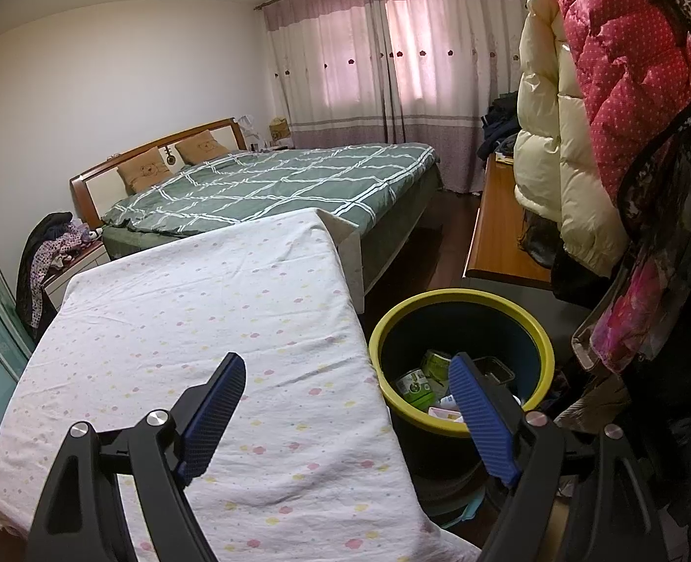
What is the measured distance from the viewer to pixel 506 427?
6.9 cm

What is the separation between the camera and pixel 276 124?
333.6cm

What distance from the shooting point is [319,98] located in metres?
2.96

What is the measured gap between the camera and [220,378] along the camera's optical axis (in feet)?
0.31

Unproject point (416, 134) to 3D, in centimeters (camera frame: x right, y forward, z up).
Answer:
(70.8, 270.6, 146.7)

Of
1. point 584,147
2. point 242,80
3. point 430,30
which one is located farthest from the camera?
point 242,80

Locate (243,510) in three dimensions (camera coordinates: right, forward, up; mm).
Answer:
(-77, 168, -173)

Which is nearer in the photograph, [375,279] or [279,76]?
[375,279]

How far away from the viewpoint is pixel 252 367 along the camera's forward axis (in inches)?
11.51

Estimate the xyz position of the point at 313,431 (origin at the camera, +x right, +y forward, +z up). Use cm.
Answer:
(-2.7, 22.8, -12.5)

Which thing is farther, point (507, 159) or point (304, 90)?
point (304, 90)

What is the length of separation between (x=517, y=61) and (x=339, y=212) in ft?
8.48

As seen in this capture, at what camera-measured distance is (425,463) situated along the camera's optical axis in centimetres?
41.4

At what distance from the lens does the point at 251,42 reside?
269.4cm

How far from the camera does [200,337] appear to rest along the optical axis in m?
0.34

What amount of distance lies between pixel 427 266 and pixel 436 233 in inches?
18.97

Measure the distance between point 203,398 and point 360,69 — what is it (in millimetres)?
3389

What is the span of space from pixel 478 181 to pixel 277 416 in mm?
2955

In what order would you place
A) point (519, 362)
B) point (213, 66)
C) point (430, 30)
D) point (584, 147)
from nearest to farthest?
point (584, 147)
point (519, 362)
point (430, 30)
point (213, 66)

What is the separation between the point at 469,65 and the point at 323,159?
5.719 feet

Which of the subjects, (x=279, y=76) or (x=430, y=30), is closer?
(x=430, y=30)

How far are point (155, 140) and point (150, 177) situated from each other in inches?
18.25

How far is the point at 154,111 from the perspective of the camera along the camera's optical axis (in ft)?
6.71
